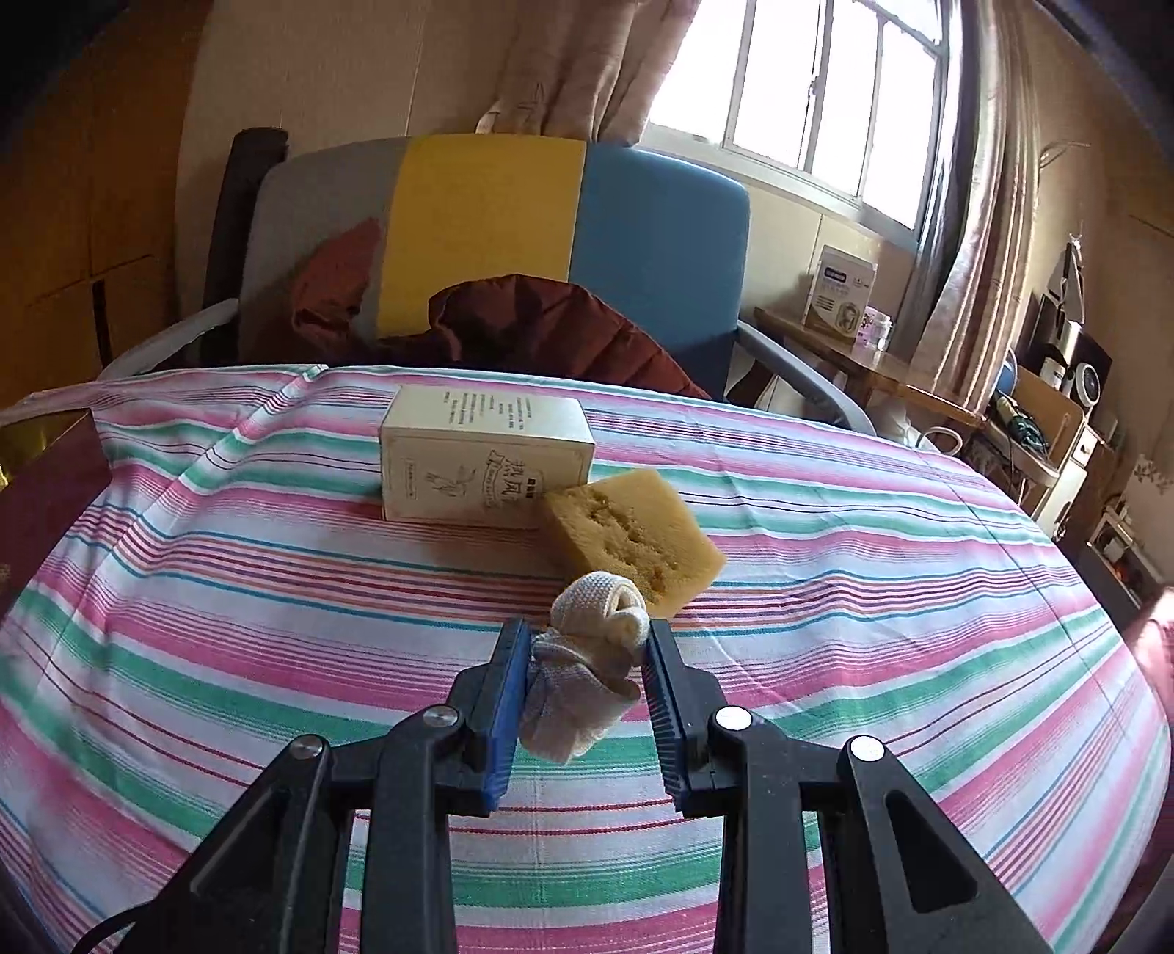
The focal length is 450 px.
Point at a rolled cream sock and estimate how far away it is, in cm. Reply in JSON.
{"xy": [587, 660], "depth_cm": 10.8}
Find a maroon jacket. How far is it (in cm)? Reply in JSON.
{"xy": [558, 321], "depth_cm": 51.0}
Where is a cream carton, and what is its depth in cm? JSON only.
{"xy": [486, 462], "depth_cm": 19.5}
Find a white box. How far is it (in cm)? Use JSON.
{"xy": [839, 292], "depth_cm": 91.5}
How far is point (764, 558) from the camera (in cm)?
23.4
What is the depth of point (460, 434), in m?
0.186
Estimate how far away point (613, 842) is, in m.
0.107
